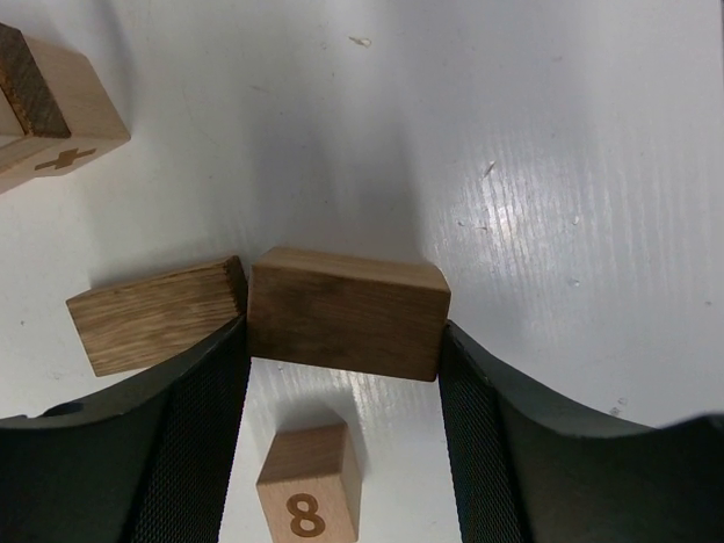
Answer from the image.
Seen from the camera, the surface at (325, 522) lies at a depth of 15.3 cm.
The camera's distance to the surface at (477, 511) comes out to 9.6 cm.
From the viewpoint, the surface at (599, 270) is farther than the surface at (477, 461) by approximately 6.2 cm.
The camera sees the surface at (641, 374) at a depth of 16.7 cm.
